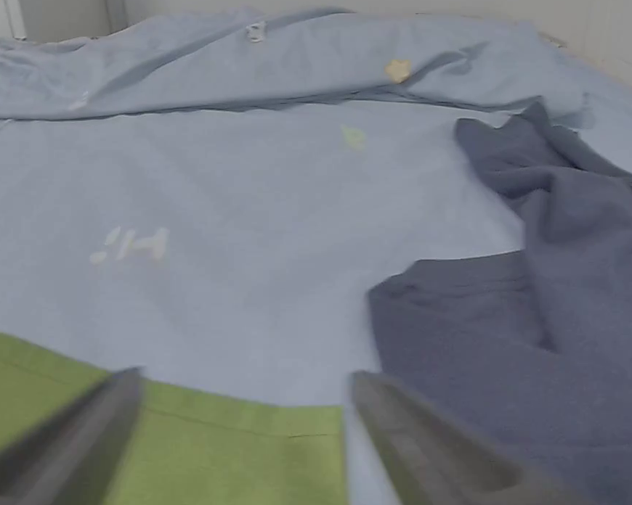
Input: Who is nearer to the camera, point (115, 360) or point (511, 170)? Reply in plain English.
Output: Closer: point (115, 360)
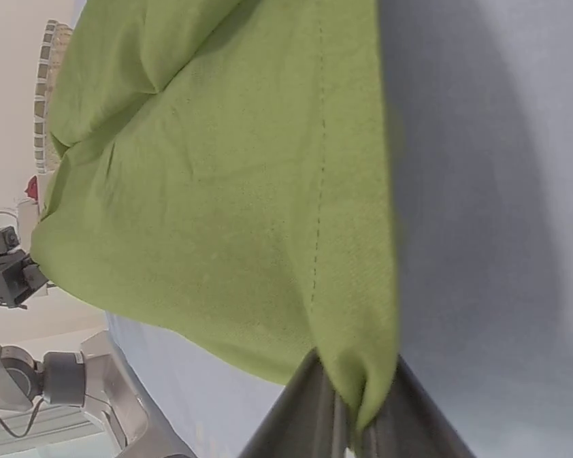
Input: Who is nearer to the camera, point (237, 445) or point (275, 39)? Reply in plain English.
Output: Closer: point (275, 39)
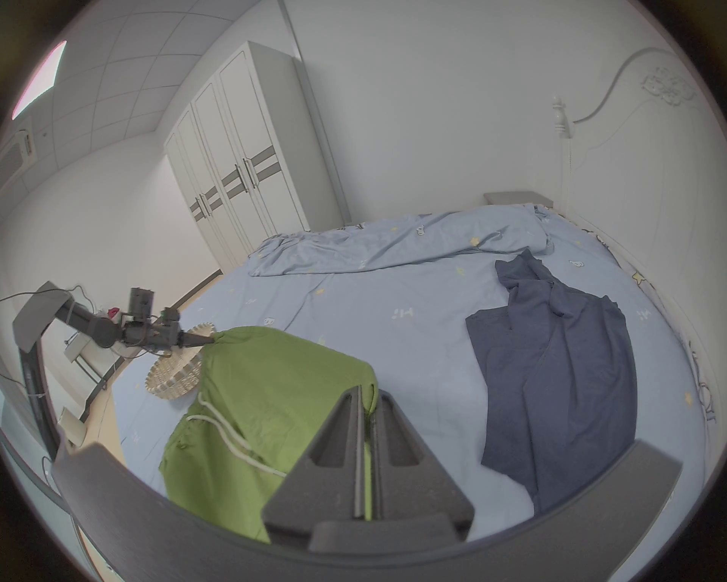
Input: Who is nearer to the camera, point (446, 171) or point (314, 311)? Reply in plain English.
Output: Closer: point (314, 311)
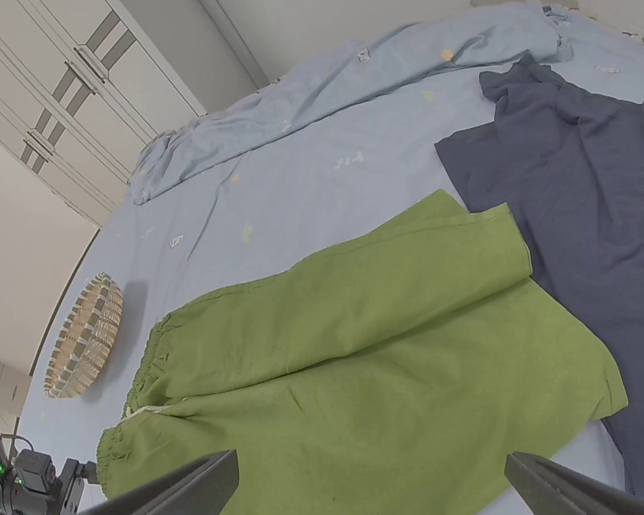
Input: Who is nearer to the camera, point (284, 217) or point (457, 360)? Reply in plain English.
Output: Closer: point (457, 360)
